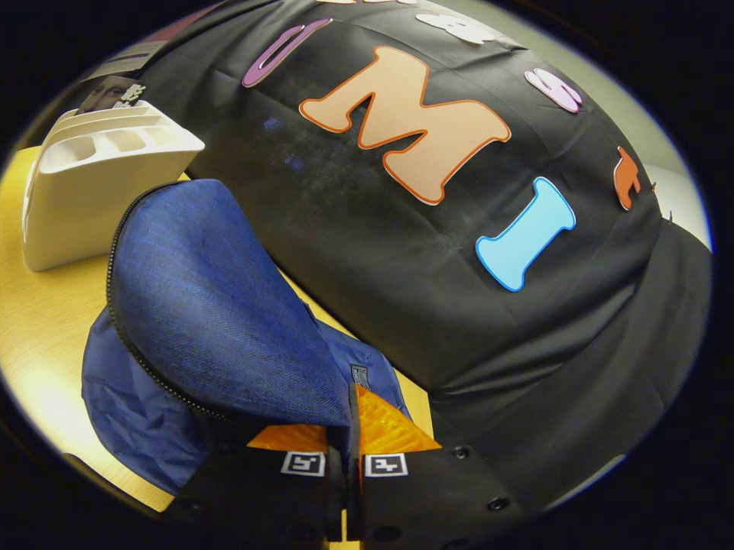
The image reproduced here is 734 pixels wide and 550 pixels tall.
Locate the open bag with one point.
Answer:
(133,412)

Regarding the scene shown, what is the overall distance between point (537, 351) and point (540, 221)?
37.3 centimetres

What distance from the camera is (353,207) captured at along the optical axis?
0.466 m

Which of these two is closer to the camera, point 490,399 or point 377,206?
point 377,206

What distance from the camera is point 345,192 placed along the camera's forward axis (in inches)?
18.01

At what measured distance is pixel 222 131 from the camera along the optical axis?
0.420 m

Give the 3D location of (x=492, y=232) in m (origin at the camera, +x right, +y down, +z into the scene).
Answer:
(0.266, -0.103, 0.461)

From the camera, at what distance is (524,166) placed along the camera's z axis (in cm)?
40.4

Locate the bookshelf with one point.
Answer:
[95,183]

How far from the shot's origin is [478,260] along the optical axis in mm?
481

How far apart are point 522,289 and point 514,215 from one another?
0.629 ft

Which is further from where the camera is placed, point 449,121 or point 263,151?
point 263,151

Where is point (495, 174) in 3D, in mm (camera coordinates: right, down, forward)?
(272, -238, 419)

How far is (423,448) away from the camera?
2.92 inches

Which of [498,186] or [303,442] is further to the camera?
[498,186]

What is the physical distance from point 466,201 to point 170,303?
500mm

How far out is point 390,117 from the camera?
37.7cm

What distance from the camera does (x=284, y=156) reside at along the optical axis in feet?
1.440

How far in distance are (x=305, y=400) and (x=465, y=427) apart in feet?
2.381
